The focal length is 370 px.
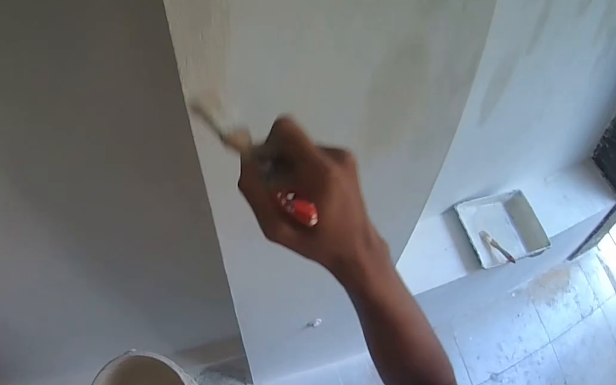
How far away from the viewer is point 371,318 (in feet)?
1.002

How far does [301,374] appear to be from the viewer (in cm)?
148.1

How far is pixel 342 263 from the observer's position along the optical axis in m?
0.264

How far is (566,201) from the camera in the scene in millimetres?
1571

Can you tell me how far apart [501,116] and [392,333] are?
0.990 m

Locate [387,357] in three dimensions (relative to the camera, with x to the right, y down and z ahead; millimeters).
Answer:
(84, 158, 331)

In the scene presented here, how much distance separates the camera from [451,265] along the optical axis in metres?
1.223

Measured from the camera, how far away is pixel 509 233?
1.283m

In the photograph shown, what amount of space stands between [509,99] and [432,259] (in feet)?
2.002

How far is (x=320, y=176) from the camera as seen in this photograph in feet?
0.741

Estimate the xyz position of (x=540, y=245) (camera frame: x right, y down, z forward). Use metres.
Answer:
(0.953, 0.173, 1.252)

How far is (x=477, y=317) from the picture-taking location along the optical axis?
171.3 cm

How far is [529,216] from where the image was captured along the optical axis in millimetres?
1313

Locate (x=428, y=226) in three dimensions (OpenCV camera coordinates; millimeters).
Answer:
(467, 118, 1358)
